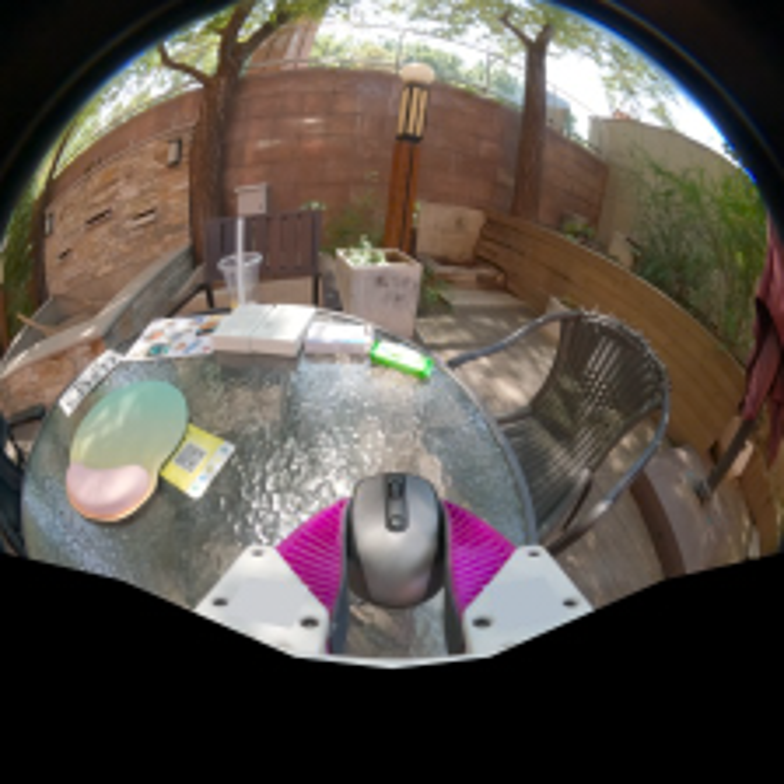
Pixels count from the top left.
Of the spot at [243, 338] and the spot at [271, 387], the spot at [243, 338] is higher.
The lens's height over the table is 10.4 inches.
